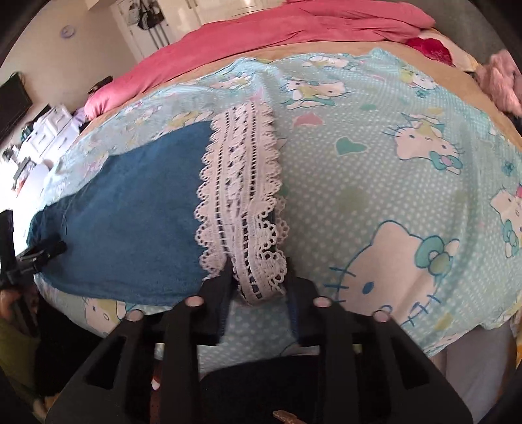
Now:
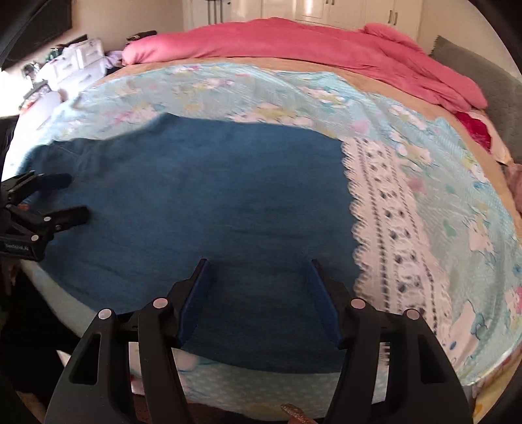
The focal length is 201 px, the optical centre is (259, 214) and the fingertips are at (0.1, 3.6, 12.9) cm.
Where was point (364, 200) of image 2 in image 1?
[213, 162]
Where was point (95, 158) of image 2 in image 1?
[74, 205]
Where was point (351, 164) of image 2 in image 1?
[217, 136]
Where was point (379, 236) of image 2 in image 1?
[217, 188]
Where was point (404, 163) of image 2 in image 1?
[296, 106]
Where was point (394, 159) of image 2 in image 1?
[261, 110]
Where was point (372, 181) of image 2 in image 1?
[228, 141]
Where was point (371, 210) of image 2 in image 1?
[217, 168]
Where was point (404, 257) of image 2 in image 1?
[234, 199]
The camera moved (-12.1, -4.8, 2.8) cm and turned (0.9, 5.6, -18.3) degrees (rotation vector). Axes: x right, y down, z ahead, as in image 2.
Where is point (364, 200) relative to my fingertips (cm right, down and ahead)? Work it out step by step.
Match in image 1: (213, 162)
Lens distortion: too large to triangulate
Depth ≈ 14.1 cm
Right of the camera ≈ 8.2 cm
Down from the camera ≈ -1.1 cm
Offset = (right, down, depth) − fingertips = (8.2, -1.1, 14.1) − (0.1, 3.6, 12.9) = (8.1, -4.7, 1.2) cm
Between the fingers? no
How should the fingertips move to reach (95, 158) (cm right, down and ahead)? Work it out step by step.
Match in image 1: (74, 205)
Lens distortion: too large to triangulate
Depth ≈ 17.8 cm
Right of the camera ≈ -20.1 cm
Down from the camera ≈ -7.0 cm
Offset = (right, down, depth) − fingertips = (-20.1, -7.0, 17.8) − (0.1, 3.6, 12.9) = (-20.2, -10.6, 4.9) cm
Between the fingers? no
